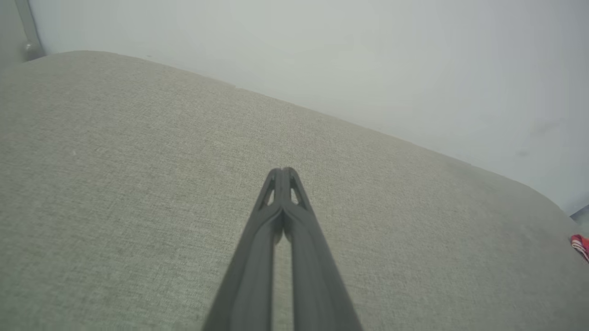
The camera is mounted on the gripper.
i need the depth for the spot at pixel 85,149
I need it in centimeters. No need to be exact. 20 cm
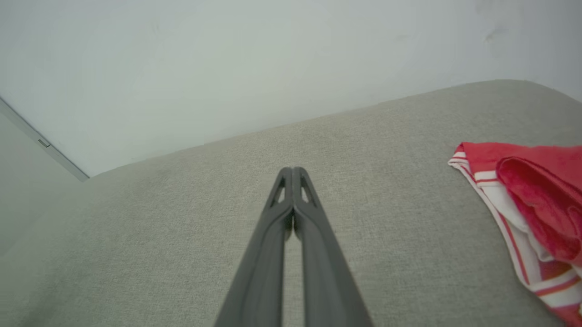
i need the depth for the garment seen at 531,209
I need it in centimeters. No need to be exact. 17 cm
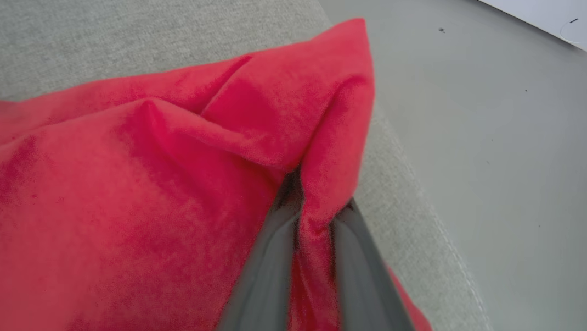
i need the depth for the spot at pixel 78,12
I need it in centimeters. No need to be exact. 13 cm
